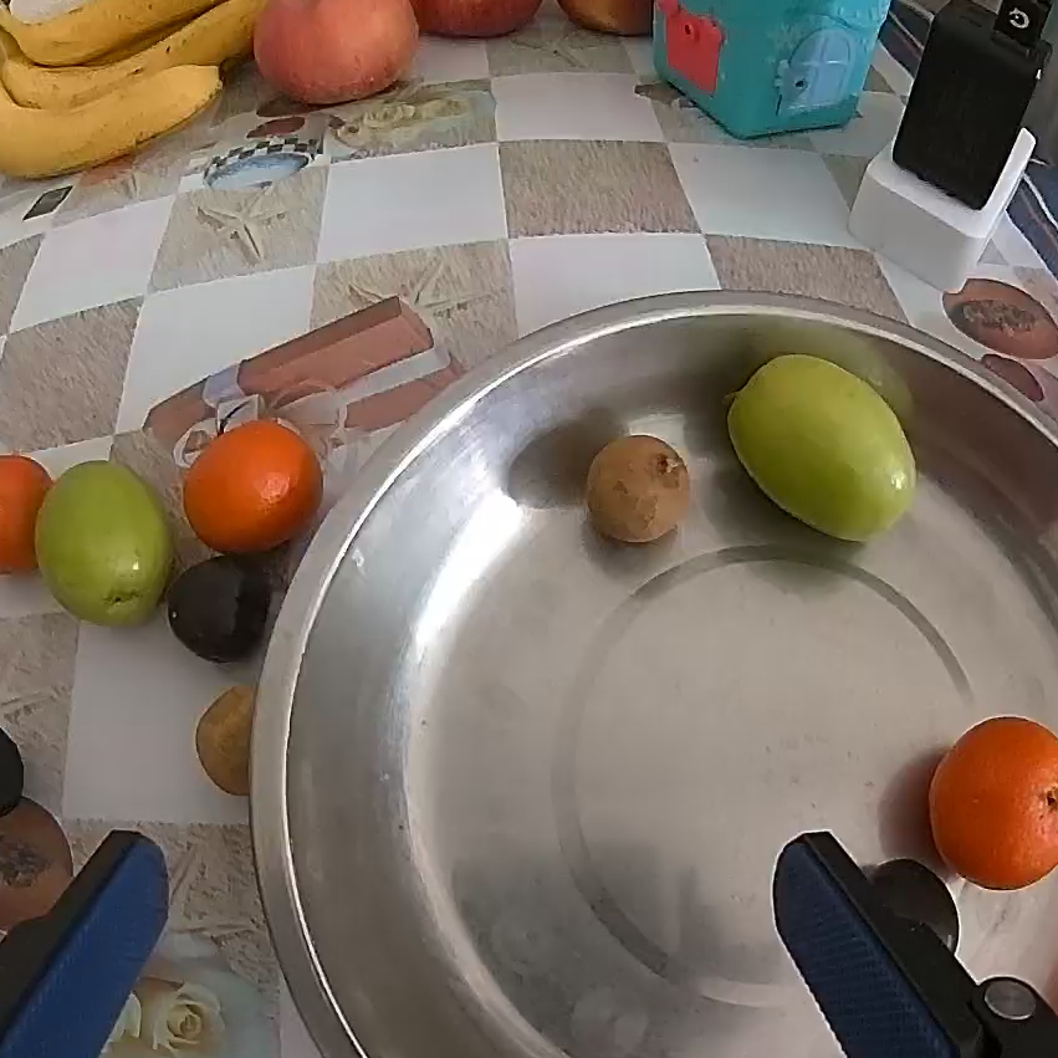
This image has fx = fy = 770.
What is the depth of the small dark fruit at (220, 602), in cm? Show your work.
True span ~ 2.6 cm
Endpoints: (220, 556), (220, 662)
Span in pixels = 662 - 556 = 106 px
Distance from the camera = focal length * true span / span in pixels = 770 * 2.6 / 106 = 18.9 cm
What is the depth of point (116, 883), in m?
0.089
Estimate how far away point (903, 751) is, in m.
0.164
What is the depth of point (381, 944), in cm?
14.9
